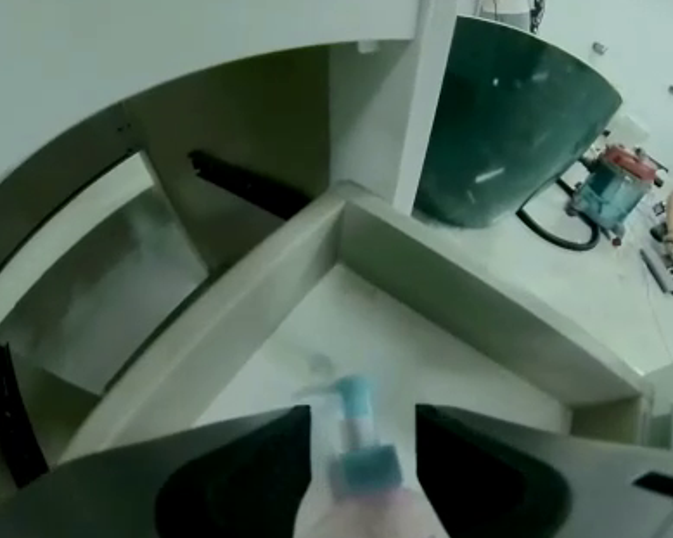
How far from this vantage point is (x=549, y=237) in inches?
35.24

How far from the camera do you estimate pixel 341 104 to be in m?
0.13

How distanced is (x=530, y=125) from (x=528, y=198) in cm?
36.9

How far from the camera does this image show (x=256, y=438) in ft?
0.23

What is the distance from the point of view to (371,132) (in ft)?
0.44

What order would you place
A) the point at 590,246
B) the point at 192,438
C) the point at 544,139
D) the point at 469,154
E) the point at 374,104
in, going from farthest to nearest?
1. the point at 590,246
2. the point at 469,154
3. the point at 544,139
4. the point at 374,104
5. the point at 192,438

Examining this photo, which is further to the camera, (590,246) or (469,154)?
(590,246)

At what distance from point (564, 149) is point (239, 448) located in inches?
31.55

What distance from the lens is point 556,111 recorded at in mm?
390

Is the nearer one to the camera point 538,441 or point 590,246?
point 538,441

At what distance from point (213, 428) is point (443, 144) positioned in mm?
744

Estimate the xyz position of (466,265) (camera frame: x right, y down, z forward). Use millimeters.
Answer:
(64, -2, 119)

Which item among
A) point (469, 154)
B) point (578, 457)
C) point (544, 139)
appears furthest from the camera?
point (469, 154)

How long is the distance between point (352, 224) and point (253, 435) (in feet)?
0.37

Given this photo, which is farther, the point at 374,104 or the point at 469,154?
the point at 469,154

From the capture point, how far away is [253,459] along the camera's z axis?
0.06 m

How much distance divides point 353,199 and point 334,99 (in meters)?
0.06

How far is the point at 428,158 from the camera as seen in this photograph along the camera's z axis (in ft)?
2.29

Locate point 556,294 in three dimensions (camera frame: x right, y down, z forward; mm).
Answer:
(800, 90, 762)

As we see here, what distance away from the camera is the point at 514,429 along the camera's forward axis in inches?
2.29

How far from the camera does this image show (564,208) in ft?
3.42

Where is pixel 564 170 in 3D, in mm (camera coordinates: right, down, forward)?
(657, -301, 575)

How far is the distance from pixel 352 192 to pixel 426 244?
51 millimetres
